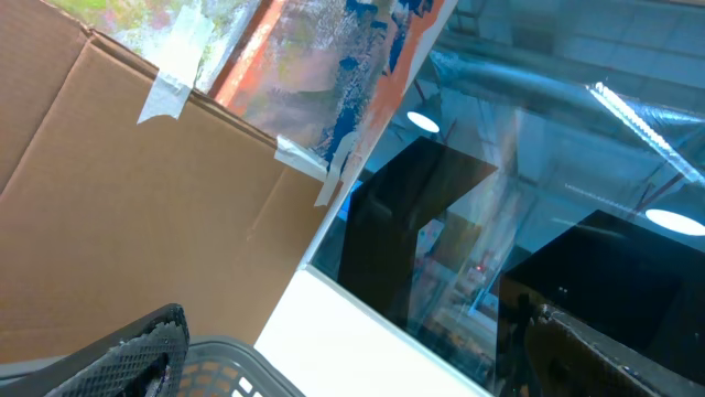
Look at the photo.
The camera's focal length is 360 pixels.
In this picture, how far from the camera is the spot at x=533, y=253? Approximately 73.5cm.
At what distance from the camera does the spot at x=549, y=116 appear? Approximately 79.1cm.
Estimate the true distance between the spot at x=647, y=57 and the spot at x=219, y=249. Approximately 96.5cm.
Looking at this photo, what's the depth of the spot at x=318, y=78? Approximately 67.9cm.
Quick one: depth of the spot at x=355, y=194? Approximately 93.5cm.
Need depth of the spot at x=647, y=57 from the camera. Approximately 75.6cm.
Work out which of the spot at x=376, y=334 and the spot at x=219, y=249 is closer to the camera. The spot at x=219, y=249.
